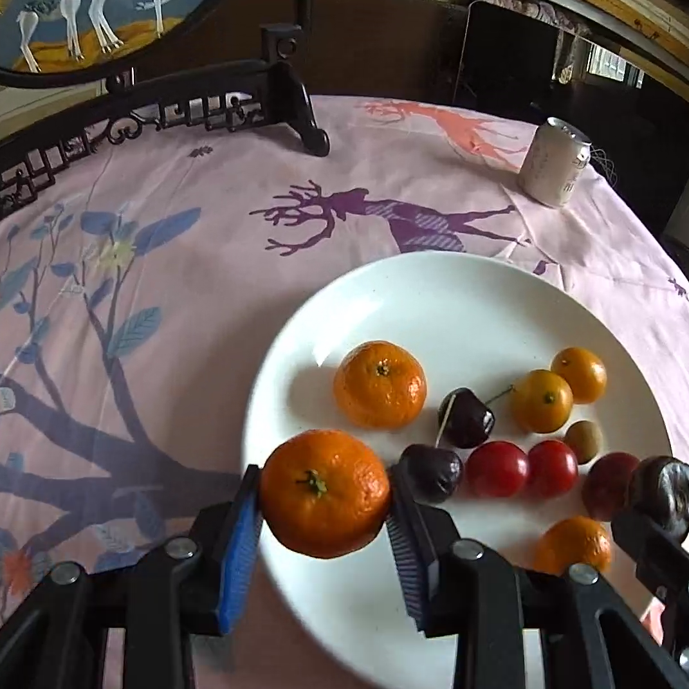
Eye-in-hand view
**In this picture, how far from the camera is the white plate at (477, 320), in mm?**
238 mm.

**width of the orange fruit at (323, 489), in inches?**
1.5 in.

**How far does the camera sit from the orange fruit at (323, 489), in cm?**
10.4 cm.

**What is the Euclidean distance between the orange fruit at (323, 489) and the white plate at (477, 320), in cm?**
17.9 cm.

